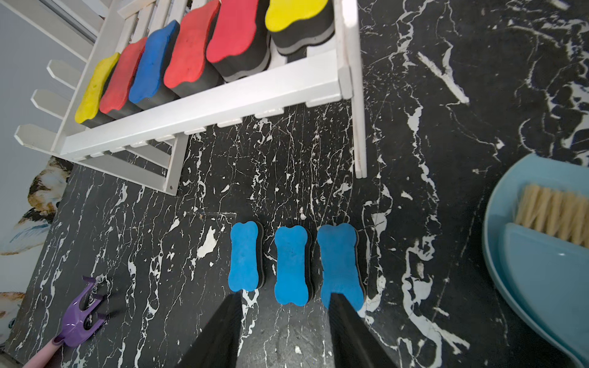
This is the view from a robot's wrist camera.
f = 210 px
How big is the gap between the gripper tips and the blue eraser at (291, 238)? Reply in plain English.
Around 4.9 inches, I'd say.
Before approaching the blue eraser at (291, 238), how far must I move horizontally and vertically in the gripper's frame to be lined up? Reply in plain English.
Move 0.2 inches right and 2.2 inches down.
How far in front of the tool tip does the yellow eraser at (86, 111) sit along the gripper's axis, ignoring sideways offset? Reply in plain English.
Roughly 5.2 inches ahead of the tips.
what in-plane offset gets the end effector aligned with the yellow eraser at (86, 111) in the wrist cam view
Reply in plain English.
Shift it 7.2 inches left and 2.4 inches up.
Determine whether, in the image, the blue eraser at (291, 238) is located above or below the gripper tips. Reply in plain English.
In the image, the blue eraser at (291, 238) is above the gripper tips.
